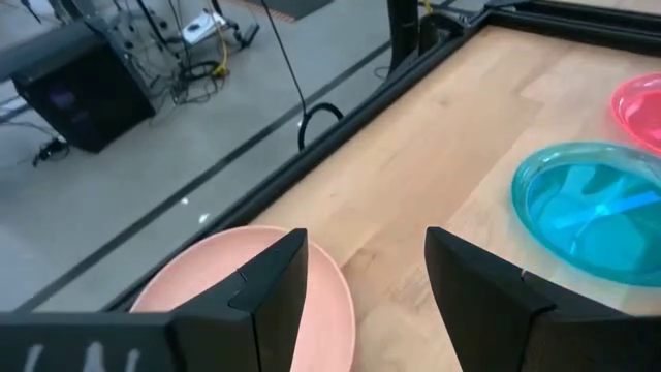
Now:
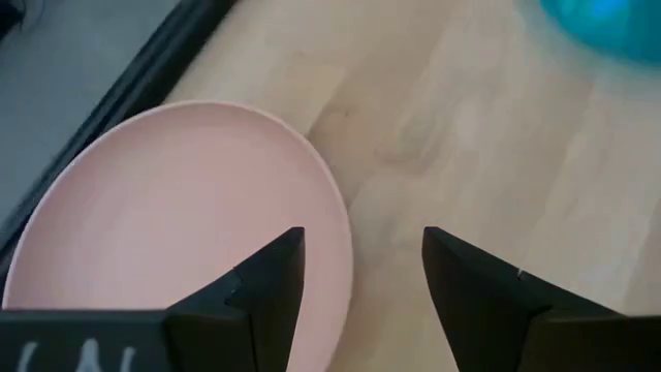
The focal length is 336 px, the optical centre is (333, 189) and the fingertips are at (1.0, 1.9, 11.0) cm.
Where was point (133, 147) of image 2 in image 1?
[222, 253]
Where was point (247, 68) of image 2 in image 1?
[312, 212]
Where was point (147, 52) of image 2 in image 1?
[249, 193]
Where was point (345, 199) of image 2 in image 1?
[356, 317]
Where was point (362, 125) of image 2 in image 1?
[381, 268]
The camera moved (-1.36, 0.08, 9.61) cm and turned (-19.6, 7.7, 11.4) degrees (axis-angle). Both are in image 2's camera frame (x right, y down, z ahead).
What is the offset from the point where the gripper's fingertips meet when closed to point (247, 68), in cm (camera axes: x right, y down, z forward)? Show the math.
Same point in image 1: (312, 212)
Lens distortion: small
Without the rotation = (312, 212) rotated by (19.6, -7.7, -11.4) degrees = (258, 103)
Parallax in y = 103 − 68 = 35 px
Pixels from centre = 103 − 189 = -86 px
Depth = (focal length × move down − pixels from centre × move ahead) ÷ parallax = (336 × 0.08 − (-86) × 9.61) ÷ 35 = (26.88 − (-826.46)) ÷ 35 = 853.34 ÷ 35 = 24.4 cm
Right of the camera = (x − centre x) × depth ÷ focal length = (247 − 333) × 24.4 ÷ 336 = -6.2 cm
Down from the camera = (y − centre y) × depth ÷ focal length = (68 − 189) × 24.4 ÷ 336 = -8.8 cm
From the fingertips = (right, down, depth) − fingertips = (-6.2, -8.8, 24.4) − (1.0, 1.9, 11.0) = (-7.2, -10.7, 13.4) cm
Between the fingers? no
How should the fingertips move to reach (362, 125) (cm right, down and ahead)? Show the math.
Same point in image 1: (381, 268)
Lens distortion: small
Without the rotation = (381, 268) rotated by (19.6, -7.7, -11.4) degrees = (338, 146)
Parallax in x = 338 − 362 = -24 px
Pixels from centre = 338 − 333 = 5 px
Depth = (focal length × move right − pixels from centre × move ahead) ÷ parallax = (336 × (-1.36) − 5 × 9.61) ÷ (-24) = (-456.96 − 48.05) ÷ (-24) = -505.01 ÷ (-24) = 21.0 cm
Right of the camera = (x − centre x) × depth ÷ focal length = (362 − 333) × 21.0 ÷ 336 = 1.8 cm
Down from the camera = (y − centre y) × depth ÷ focal length = (125 − 189) × 21.0 ÷ 336 = -4.0 cm
From the fingertips = (right, down, depth) − fingertips = (1.8, -4.0, 21.0) − (1.0, 1.9, 11.0) = (0.8, -5.9, 10.0) cm
Between the fingers? no
